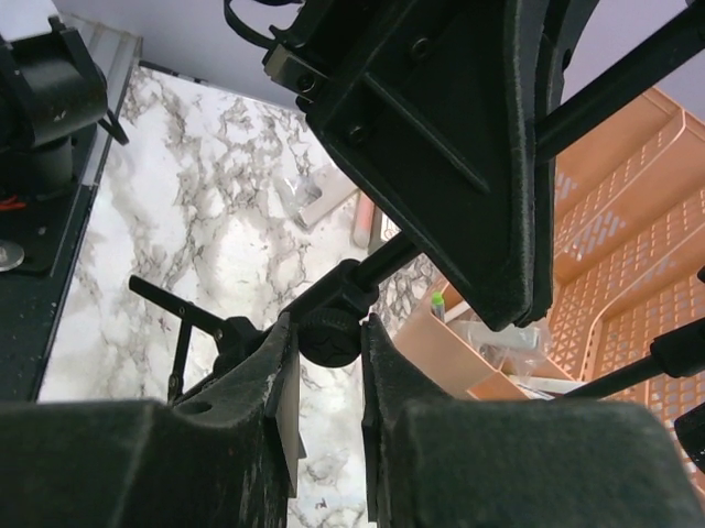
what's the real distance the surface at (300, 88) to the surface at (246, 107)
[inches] 20.1
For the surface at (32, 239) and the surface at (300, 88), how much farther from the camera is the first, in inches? 9.1
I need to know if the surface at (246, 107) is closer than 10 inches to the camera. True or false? false
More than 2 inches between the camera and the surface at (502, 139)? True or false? true
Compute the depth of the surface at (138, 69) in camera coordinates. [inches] 21.4
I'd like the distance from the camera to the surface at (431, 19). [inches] 4.6
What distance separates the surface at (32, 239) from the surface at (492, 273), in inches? 15.7
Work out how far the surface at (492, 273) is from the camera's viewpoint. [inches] 4.4
